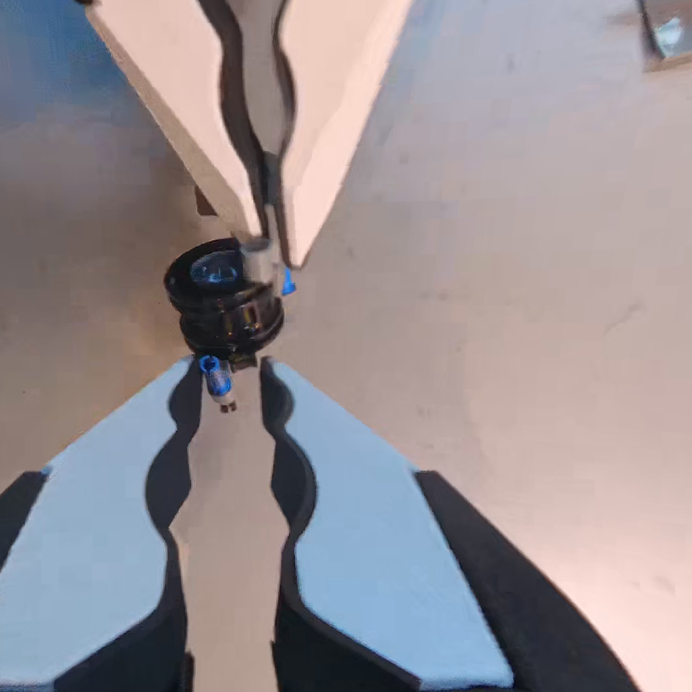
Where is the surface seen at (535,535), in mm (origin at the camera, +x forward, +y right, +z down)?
(189, 60, 65)

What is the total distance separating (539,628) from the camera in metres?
0.071

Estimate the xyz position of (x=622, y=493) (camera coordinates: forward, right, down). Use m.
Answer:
(0.195, 0.087, 0.051)

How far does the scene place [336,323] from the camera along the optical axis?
0.185 metres

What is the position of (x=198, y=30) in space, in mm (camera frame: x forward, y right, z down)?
(105, -29, -57)

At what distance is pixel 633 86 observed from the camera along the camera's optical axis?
20.6 cm

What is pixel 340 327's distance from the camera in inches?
7.29

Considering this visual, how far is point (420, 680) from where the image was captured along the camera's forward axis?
0.061 metres

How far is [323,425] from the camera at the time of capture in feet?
0.350

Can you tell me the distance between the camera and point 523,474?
19.0 cm

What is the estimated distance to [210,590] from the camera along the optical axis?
17.0 centimetres

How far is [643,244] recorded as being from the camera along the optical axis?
0.203 m
